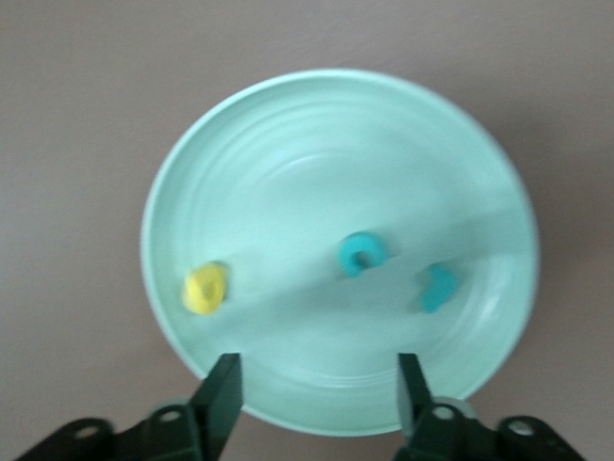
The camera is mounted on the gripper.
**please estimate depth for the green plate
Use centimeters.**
20.1 centimetres

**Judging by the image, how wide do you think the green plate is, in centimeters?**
19.5 centimetres

